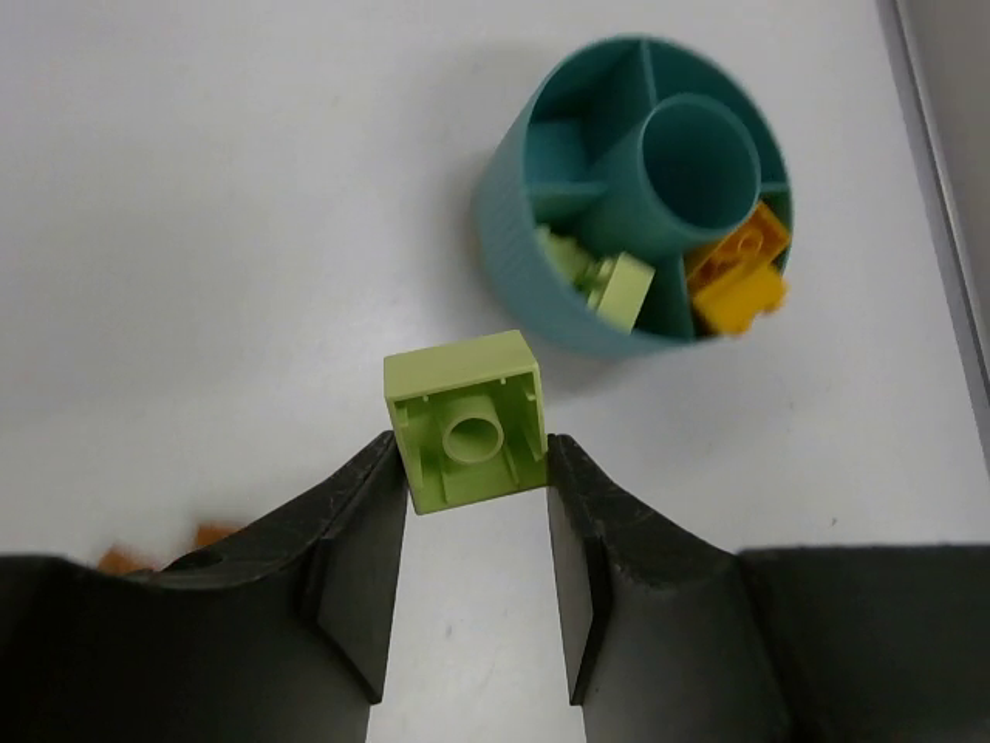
What gripper opening do I need for the light green lego seen at x=466, y=401? Use inches. Tell me briefly. The breadth of the light green lego seen at x=466, y=401 is about 1.3 inches.
What distance separates the light green lego seen at x=466, y=401 from the camera? Use inches. Tell me briefly. The camera sees the light green lego seen at x=466, y=401 at a depth of 5.2 inches.
